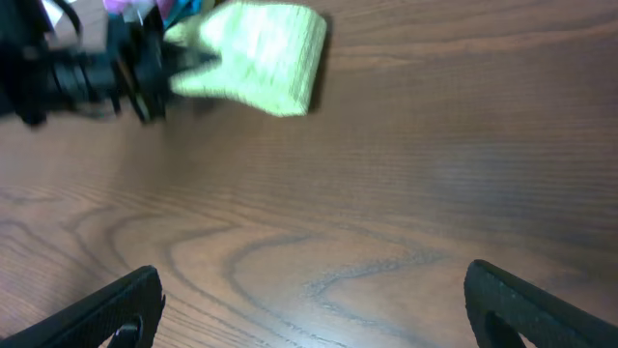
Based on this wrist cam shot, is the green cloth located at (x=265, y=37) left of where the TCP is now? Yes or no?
Yes
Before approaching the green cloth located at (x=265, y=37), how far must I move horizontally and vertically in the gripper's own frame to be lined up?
You'd move 4.7 centimetres left and 6.4 centimetres up.
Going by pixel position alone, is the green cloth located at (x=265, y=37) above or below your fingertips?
In the image, the green cloth located at (x=265, y=37) is above the fingertips.
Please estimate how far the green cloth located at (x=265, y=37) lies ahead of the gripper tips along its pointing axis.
About 30.2 centimetres along the axis.
